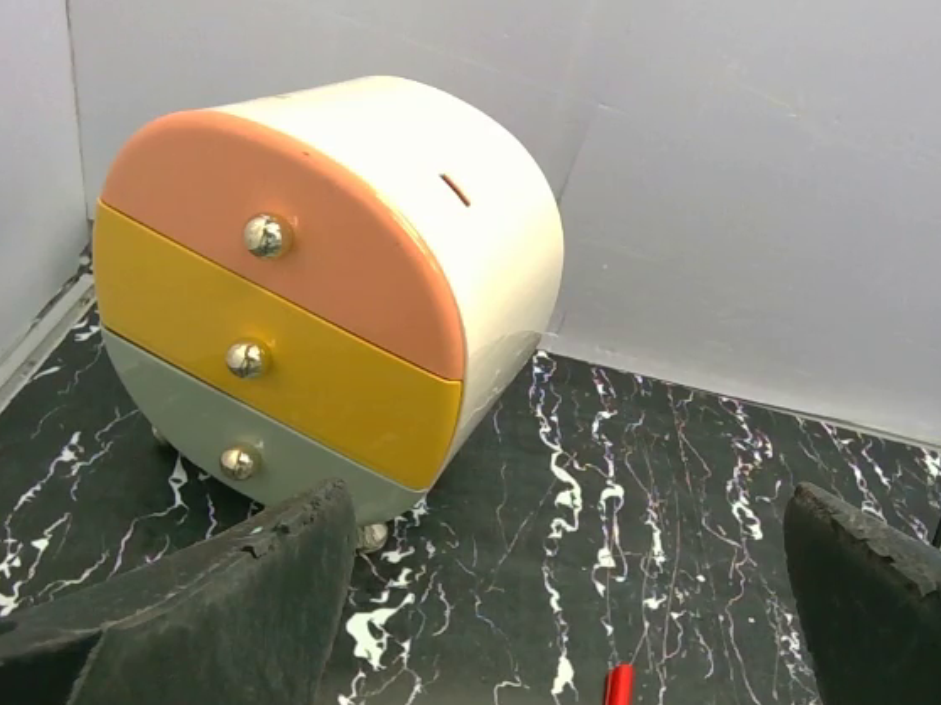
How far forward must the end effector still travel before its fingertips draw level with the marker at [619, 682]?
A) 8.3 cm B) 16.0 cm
A
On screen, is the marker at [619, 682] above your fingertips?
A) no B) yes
A
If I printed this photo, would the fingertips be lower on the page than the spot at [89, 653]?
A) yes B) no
B
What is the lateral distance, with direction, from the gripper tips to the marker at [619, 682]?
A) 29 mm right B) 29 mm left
A
